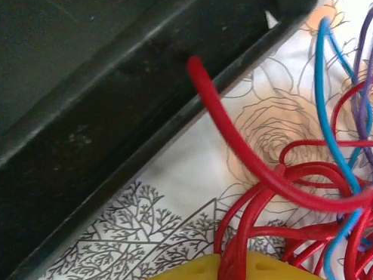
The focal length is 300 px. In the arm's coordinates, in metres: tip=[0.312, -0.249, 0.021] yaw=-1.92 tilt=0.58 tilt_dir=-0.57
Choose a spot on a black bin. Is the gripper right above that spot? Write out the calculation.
Black bin: at (93, 92)
Going straight down, the gripper lands at: (226, 262)
Offset right in the picture ≈ -0.031 m
Offset up in the picture ≈ 0.044 m
Picture right, in the arm's axes = (cos(yaw), sin(yaw)) = (cos(-1.92), sin(-1.92)) = (-0.342, -0.940)
Picture up, in the arm's axes = (-sin(yaw), cos(yaw)) = (0.940, -0.342)
Move = offset right · picture right + offset up · picture up = -0.031 · (-0.342, -0.940) + 0.044 · (0.940, -0.342) = (0.052, 0.014) m
Goal = tip + move = (0.312, -0.249) + (0.052, 0.014) = (0.364, -0.235) m
Length of the move = √(0.052² + 0.014²) = 0.054 m
Lined up (within 0.02 m)? 0.054 ≥ 0.02, so no
